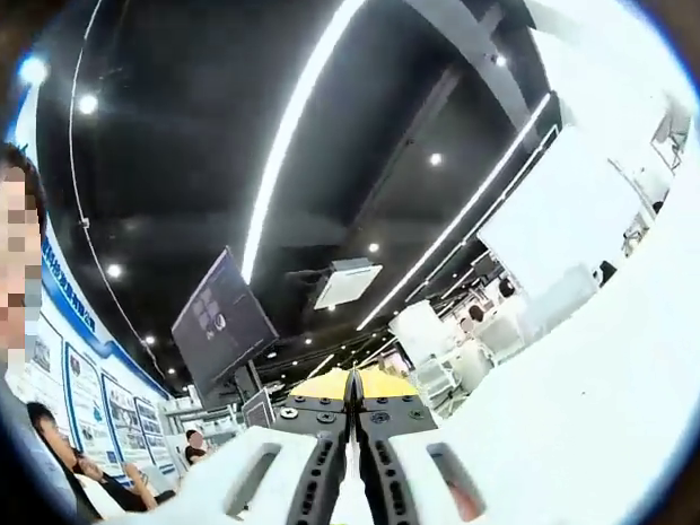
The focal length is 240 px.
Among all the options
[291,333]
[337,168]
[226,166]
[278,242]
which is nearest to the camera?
[226,166]

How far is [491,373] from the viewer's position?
82.7cm

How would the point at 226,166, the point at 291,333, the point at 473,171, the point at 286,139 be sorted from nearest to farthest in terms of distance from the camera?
the point at 286,139
the point at 226,166
the point at 473,171
the point at 291,333

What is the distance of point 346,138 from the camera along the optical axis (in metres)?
2.223

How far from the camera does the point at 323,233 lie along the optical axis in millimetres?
3124

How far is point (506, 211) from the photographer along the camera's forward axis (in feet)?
3.346

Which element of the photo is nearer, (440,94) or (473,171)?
(440,94)

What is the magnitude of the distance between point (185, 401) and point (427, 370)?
441.5cm

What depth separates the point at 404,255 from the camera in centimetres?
445.1

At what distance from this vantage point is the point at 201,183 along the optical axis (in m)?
1.918

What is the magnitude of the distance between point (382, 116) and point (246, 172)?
1514 millimetres

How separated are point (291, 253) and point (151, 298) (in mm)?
2182

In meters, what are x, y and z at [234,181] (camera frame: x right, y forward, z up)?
(-1.167, 2.098, 0.822)

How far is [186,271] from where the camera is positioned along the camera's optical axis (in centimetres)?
249.3

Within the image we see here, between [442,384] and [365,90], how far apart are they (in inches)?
146.99

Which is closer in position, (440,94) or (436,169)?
(440,94)

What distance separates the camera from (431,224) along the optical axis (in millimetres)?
4062

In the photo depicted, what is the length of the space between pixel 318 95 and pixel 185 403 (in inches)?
206.27

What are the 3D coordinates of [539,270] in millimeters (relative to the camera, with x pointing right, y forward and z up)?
(924, 893, -36)

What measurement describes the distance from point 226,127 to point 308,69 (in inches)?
39.16

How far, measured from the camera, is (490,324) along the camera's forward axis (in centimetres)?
187.7

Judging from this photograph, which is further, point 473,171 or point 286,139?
point 473,171

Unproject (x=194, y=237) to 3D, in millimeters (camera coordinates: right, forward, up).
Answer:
(-1750, 2262, 284)
